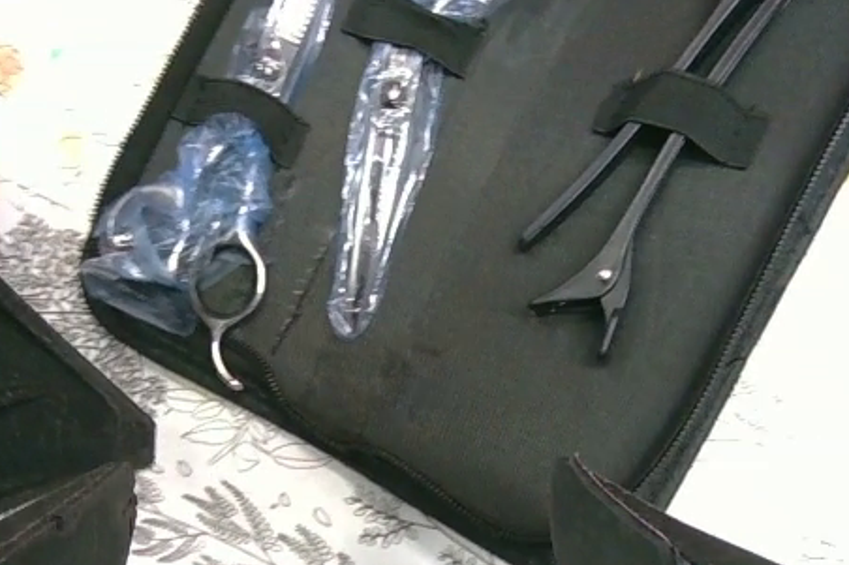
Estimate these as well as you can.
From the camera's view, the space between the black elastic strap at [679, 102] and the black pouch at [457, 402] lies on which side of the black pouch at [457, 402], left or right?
Right
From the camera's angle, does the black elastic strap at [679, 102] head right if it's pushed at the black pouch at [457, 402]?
No
